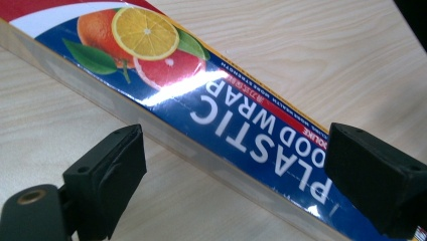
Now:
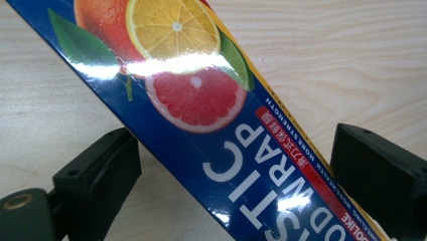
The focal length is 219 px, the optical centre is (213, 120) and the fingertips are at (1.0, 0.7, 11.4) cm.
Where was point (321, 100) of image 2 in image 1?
[281, 73]
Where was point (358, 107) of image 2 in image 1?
[312, 73]
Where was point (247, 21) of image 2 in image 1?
[206, 27]
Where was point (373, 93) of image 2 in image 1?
[321, 61]
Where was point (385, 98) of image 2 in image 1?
[332, 63]
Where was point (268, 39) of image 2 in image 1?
[225, 36]
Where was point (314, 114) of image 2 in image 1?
[279, 84]
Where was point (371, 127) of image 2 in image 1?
[328, 86]
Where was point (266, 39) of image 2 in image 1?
[224, 37]
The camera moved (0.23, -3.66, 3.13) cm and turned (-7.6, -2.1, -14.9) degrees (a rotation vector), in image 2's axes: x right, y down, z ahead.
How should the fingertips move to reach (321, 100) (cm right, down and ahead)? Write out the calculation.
In image 1: (281, 73)
Lens distortion: small
With the camera's turn undone = (281, 73) rotated by (7.6, 2.1, 14.9) degrees = (306, 62)
Parallax in y = 62 - 100 = -38 px
Pixels from centre = 62 - 120 = -58 px
Depth = (focal length * move down - pixels from centre * move ahead) / parallax = (219 * (-3.66) - (-58) * 3.13) / (-38) = (-801.54 - (-181.54)) / (-38) = -620 / (-38) = 16.3 cm
Right of the camera = (x - centre x) * depth / focal length = (321 - 213) * 16.3 / 219 = 8.0 cm
Down from the camera = (y - centre y) * depth / focal length = (100 - 120) * 16.3 / 219 = -1.5 cm
From the fingertips = (right, down, depth) - fingertips = (8.0, -1.5, 16.3) - (1.0, 0.7, 11.4) = (7.0, -2.2, 4.9) cm
Between the fingers? no
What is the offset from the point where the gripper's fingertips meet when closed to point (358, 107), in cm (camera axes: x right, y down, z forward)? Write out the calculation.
In image 1: (312, 73)
Lens distortion: small
With the camera's turn undone = (312, 73) rotated by (7.6, 2.1, 14.9) degrees = (338, 71)
Parallax in y = 71 - 107 = -36 px
Pixels from centre = 71 - 120 = -49 px
Depth = (focal length * move down - pixels from centre * move ahead) / parallax = (219 * (-3.66) - (-49) * 3.13) / (-36) = (-801.54 - (-153.37)) / (-36) = -648.17 / (-36) = 18.0 cm
Right of the camera = (x - centre x) * depth / focal length = (358 - 213) * 18.0 / 219 = 11.9 cm
Down from the camera = (y - centre y) * depth / focal length = (107 - 120) * 18.0 / 219 = -1.1 cm
From the fingertips = (right, down, depth) - fingertips = (11.9, -1.1, 18.0) - (1.0, 0.7, 11.4) = (10.9, -1.8, 6.6) cm
Between the fingers? no
